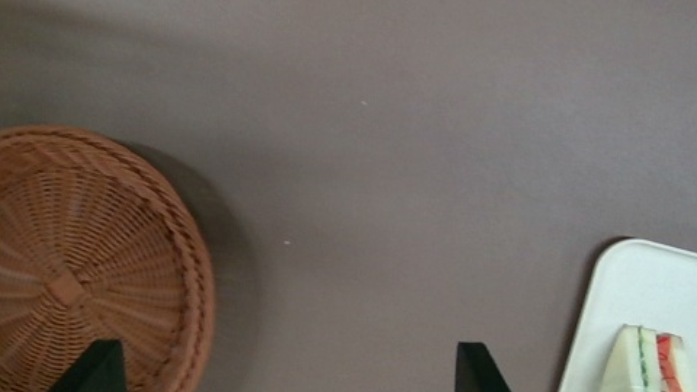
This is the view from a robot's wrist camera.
Input: L/R offset to the round woven wicker basket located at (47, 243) from the tips?
Output: Close to 24.7 cm to the left.
Input: What's the depth of the round woven wicker basket in this frame?
Output: About 50.5 cm from the camera.
